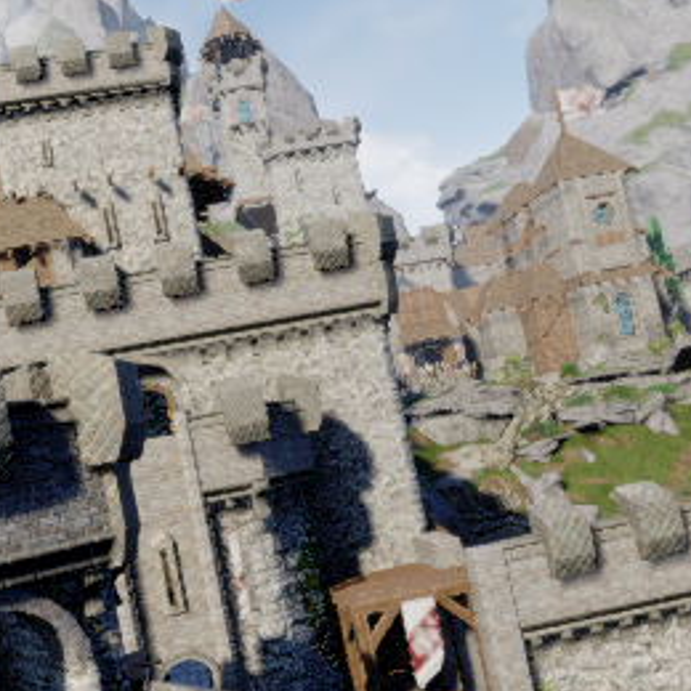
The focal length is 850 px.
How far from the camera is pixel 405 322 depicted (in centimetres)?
7721

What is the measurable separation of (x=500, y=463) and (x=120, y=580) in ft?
131

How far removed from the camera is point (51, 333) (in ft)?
103

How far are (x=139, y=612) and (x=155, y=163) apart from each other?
26886mm

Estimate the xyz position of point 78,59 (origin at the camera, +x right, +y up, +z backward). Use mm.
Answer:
(-14473, 15215, -44922)

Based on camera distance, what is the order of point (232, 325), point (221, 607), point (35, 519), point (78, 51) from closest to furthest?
point (35, 519), point (221, 607), point (232, 325), point (78, 51)

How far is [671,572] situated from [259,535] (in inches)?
520

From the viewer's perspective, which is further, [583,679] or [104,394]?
[583,679]

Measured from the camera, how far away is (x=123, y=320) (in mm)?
32010

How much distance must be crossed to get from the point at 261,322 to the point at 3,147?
21.2 m

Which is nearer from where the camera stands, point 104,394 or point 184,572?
point 104,394

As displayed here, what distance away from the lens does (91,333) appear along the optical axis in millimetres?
31674

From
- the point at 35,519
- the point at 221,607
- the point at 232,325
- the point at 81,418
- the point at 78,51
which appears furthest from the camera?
the point at 78,51

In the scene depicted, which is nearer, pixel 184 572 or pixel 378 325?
pixel 184 572

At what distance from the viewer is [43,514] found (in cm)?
1353

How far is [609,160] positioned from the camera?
77.2 m

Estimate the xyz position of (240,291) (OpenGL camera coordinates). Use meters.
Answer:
(-4.26, 2.07, -33.19)

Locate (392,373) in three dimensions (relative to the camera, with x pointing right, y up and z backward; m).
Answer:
(1.64, -1.20, -34.49)

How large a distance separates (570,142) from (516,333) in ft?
55.8

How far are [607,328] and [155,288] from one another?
50.6 m

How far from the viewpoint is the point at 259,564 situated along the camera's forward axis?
2819 centimetres

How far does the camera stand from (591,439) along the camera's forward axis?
63752 mm

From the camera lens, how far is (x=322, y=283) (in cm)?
3393
